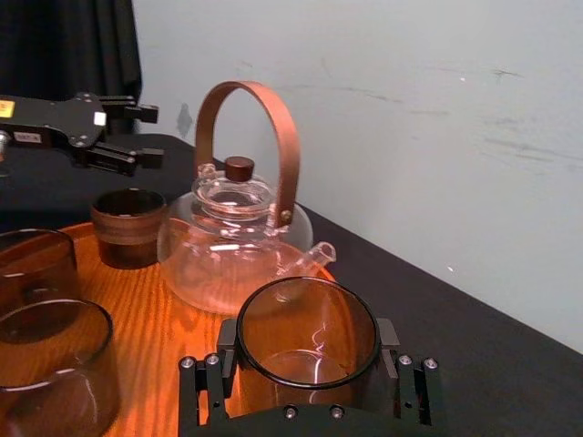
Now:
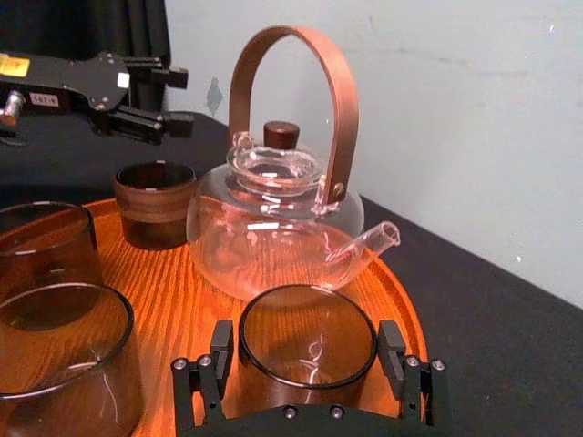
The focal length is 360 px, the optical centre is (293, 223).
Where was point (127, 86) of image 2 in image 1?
[103, 123]
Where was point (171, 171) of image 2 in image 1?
[143, 198]
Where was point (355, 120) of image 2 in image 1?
[297, 160]
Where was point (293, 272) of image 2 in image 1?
[253, 286]
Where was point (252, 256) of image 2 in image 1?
[217, 273]
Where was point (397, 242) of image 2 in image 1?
[333, 259]
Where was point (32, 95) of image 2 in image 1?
[16, 133]
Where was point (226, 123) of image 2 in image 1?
[194, 146]
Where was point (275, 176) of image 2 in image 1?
[234, 204]
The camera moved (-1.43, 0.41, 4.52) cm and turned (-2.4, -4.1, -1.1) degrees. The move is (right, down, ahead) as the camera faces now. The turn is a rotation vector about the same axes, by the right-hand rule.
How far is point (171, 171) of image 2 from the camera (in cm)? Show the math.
Same point in image 1: (143, 198)
Lens distortion: small
Without the rotation = (143, 198) rotated by (2.4, 4.1, 1.1) degrees = (173, 181)
Disparity in y = 181 − 171 = 10 px
Pixels from centre = 181 − 223 = -42 px
Depth = (focal length × move down − pixels from centre × move ahead) / disparity = (360 × 0.41 − (-42) × 4.52) / 10 = (147.6 − (-189.84)) / 10 = 337.44 / 10 = 33.7 cm
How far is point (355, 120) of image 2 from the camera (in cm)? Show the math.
Same point in image 1: (297, 160)
Lens distortion: small
Without the rotation = (297, 160) rotated by (2.4, 4.1, 1.1) degrees = (324, 144)
Disparity in x = 324 − 355 = -31 px
Pixels from centre = 324 − 293 = 31 px
Depth = (focal length × move right − pixels from centre × move ahead) / disparity = (360 × (-1.43) − 31 × 4.52) / (-31) = (-514.8 − 140.12) / (-31) = -654.92 / (-31) = 21.1 cm
